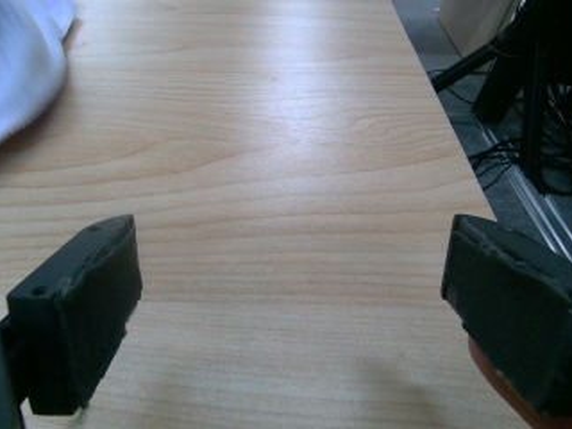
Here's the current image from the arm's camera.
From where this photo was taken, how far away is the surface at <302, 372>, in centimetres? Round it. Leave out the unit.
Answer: 12
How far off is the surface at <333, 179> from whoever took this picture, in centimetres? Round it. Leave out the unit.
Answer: 17
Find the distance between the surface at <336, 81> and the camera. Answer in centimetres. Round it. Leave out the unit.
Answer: 23
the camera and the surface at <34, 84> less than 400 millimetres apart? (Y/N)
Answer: Y
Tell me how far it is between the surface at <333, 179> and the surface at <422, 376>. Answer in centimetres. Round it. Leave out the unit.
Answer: 9
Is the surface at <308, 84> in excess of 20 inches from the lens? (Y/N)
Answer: N
